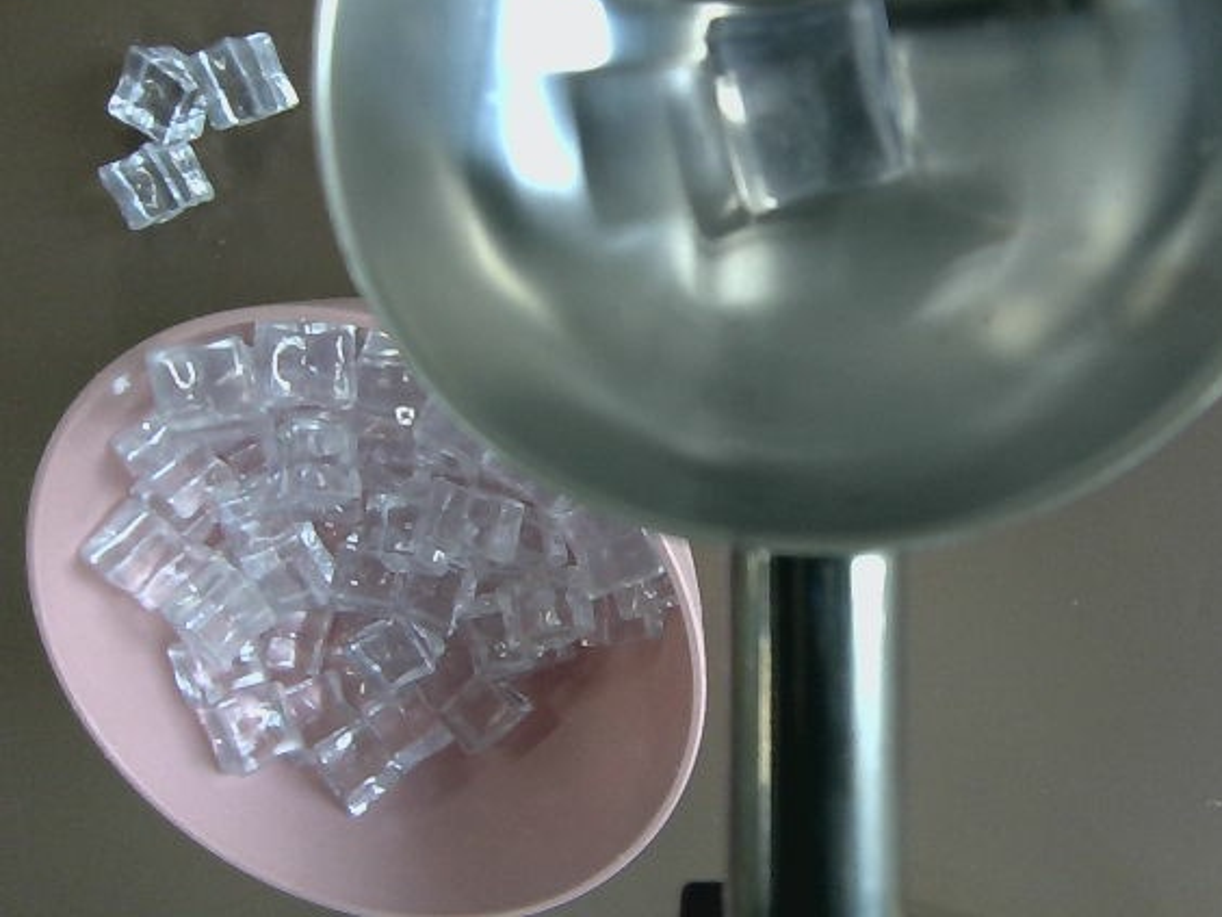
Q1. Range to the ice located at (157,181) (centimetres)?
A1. About 33.9 centimetres.

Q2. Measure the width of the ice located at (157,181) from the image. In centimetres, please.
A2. roughly 3.3 centimetres

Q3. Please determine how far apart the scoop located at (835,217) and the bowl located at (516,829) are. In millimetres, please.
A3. It's about 255 millimetres.

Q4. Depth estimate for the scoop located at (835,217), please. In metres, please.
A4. Its depth is about 0.149 metres.

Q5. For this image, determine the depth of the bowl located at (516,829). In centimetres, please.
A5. Close to 32.5 centimetres.

